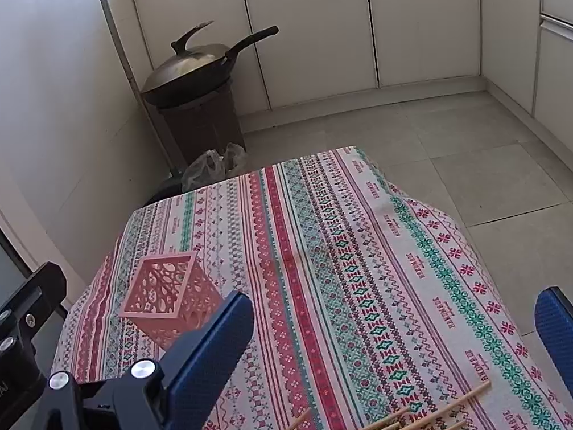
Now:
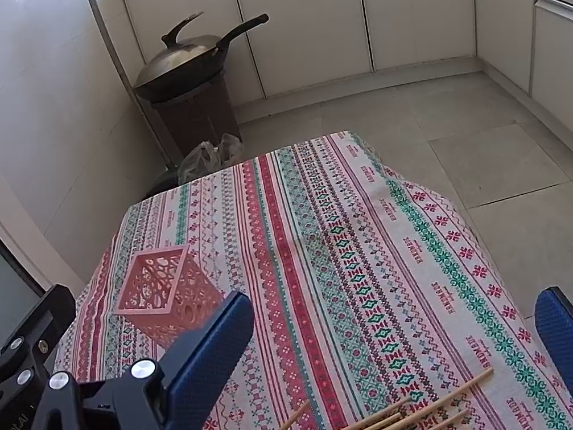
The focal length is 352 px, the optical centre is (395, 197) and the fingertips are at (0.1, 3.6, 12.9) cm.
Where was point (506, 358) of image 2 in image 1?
[504, 372]
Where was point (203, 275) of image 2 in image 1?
[209, 283]
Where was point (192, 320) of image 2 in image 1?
[197, 325]
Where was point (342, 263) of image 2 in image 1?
[346, 276]
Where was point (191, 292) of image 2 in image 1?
[196, 298]
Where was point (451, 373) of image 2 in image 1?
[450, 385]
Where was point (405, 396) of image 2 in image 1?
[405, 406]
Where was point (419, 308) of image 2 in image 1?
[420, 322]
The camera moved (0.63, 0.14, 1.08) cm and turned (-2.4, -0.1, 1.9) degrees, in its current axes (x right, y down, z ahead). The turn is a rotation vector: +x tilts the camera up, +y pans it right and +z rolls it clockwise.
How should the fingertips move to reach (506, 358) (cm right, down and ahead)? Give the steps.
In image 1: (504, 372)
Lens distortion: too large to triangulate
Depth by eye: about 27.1 cm
Right of the camera: about 9.7 cm
Down from the camera: about 14.0 cm
Offset = (right, down, depth) - fingertips = (9.7, 14.0, 27.1) - (0.1, 3.6, 12.9) = (9.6, 10.4, 14.2) cm
Between the fingers? no
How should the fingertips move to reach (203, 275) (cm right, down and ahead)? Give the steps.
In image 1: (209, 283)
Lens distortion: too large to triangulate
Depth by eye: about 30.7 cm
Right of the camera: about -19.2 cm
Down from the camera: about 7.8 cm
Offset = (right, down, depth) - fingertips = (-19.2, 7.8, 30.7) - (0.1, 3.6, 12.9) = (-19.3, 4.2, 17.8) cm
Between the fingers? no
